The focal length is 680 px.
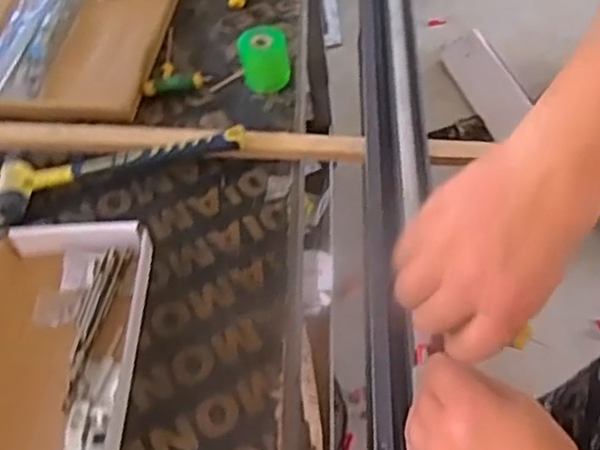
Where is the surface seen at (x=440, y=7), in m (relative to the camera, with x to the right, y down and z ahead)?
(0.487, -0.750, 2.248)

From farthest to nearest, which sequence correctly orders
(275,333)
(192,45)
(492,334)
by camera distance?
(192,45)
(275,333)
(492,334)

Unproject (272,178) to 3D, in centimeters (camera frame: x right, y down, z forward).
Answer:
(-2.6, -5.3, 75.1)

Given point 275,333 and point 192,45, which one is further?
point 192,45

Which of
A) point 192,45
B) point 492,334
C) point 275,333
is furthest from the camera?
point 192,45

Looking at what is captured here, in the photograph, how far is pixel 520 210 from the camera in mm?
342

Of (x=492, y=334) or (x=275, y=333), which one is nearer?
(x=492, y=334)

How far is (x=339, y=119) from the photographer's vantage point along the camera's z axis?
2.042m

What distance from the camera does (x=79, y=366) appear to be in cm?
62.6

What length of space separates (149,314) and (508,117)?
5.023 ft

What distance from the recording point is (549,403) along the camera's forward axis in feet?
2.255

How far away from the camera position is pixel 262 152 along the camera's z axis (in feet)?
2.504

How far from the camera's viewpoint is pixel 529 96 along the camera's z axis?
185.7cm

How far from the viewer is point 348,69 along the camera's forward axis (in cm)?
213.8

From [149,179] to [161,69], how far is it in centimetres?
17.8

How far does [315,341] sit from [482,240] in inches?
38.90

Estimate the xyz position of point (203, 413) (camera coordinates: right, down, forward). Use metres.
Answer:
(-0.078, 0.157, 0.607)

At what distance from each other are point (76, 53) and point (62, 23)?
51 mm

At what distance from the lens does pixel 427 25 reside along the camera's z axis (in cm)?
220.4

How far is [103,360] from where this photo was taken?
0.633 metres

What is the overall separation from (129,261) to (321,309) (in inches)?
28.23

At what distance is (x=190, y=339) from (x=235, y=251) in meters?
0.100
